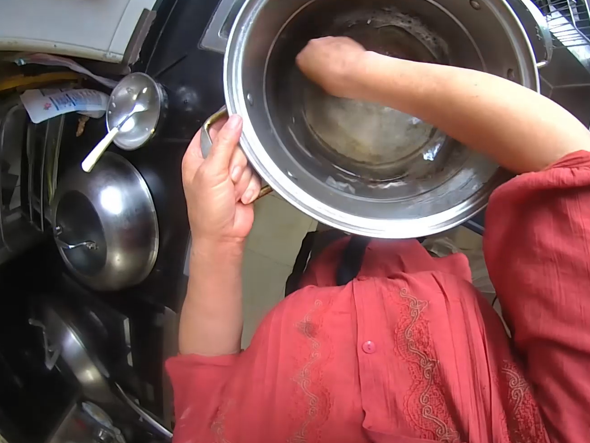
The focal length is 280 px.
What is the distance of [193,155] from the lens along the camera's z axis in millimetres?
245

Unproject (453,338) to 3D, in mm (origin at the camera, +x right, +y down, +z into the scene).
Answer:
(120, 91, 176)

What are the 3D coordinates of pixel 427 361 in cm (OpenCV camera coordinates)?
(9.9, 10.8, 17.6)

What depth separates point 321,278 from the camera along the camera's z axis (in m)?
0.415

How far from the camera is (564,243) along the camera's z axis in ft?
0.356

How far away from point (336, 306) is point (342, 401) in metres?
0.107

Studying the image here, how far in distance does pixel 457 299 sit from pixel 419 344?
55mm

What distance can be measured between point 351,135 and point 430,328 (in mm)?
284

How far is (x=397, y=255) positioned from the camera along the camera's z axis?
383 mm

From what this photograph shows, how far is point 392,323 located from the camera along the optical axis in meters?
0.228

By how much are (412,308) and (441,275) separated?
1.98 inches

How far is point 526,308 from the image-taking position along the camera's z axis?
0.419 ft

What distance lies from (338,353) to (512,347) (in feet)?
0.505

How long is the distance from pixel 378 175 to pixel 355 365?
262mm

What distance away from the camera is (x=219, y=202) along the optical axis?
0.747ft

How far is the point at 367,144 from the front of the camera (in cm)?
38.2

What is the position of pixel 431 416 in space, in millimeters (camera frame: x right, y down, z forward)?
(92, 139, 144)

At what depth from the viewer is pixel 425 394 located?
0.530ft
